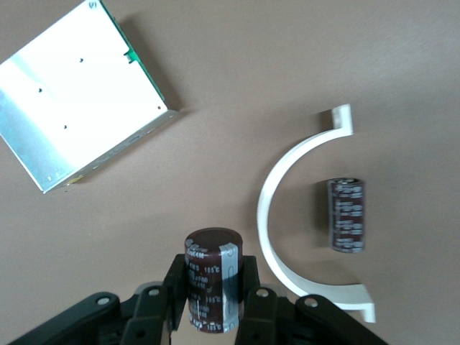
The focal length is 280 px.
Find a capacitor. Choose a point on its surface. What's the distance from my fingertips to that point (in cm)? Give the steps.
Where the fingertips would meet: at (214, 280), depth: about 16.4 cm
Capacitor: at (210, 290), depth: about 13.1 cm
Forward = object depth - fingertip depth = 13.1 - 16.4 = -3.3 cm
Right of the fingertips: about 0.0 cm
Down from the fingertips: about -0.8 cm
Total distance = sqrt(forward^2 + right^2 + down^2) = sqrt((-3.3)^2 + 0.0^2 + (-0.8)^2) = 3.4 cm
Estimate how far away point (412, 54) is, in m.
0.235
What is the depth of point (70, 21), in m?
0.206
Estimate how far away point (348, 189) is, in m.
0.230
